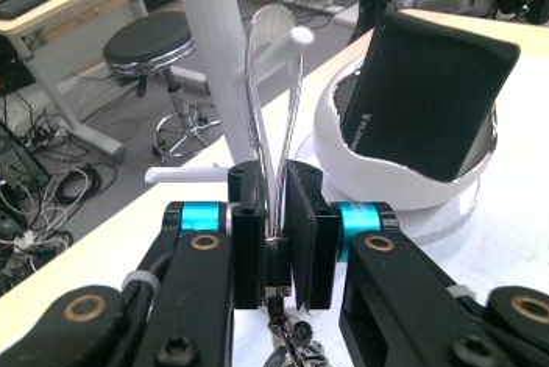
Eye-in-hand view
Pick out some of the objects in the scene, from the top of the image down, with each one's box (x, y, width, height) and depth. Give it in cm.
- black round stool: [103, 11, 117, 155], 98.1 cm
- black case: [342, 11, 177, 170], 23.6 cm
- white bowl: [313, 59, 185, 152], 23.9 cm

